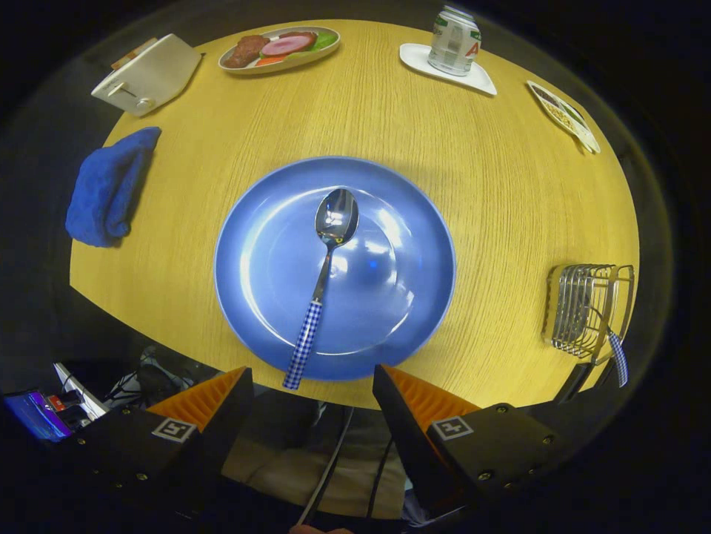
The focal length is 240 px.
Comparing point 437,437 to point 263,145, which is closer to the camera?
point 437,437

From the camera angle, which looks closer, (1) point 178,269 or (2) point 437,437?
(2) point 437,437

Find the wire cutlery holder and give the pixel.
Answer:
(586, 311)

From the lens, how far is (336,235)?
0.204 m

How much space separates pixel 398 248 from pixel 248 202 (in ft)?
0.455

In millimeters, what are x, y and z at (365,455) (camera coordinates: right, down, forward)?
(29, 291, 233)

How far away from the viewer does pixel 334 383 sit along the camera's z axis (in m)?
0.217

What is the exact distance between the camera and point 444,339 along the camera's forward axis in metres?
0.215

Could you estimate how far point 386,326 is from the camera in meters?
0.208

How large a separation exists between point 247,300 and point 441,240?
0.181 meters

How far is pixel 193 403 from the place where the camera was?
0.251ft

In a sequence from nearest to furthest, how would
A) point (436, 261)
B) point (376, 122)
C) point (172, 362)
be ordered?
1. point (436, 261)
2. point (376, 122)
3. point (172, 362)

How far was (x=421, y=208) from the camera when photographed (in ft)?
0.641

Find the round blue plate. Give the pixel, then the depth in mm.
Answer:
[252, 275], 209 mm

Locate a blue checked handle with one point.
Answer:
(305,341)

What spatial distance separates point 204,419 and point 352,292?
164 mm

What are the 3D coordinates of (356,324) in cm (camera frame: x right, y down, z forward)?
(0.2, 5.8, 21.0)

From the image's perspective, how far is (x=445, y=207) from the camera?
0.713 feet

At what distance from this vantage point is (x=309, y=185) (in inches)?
8.13

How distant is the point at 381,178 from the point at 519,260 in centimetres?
16.9
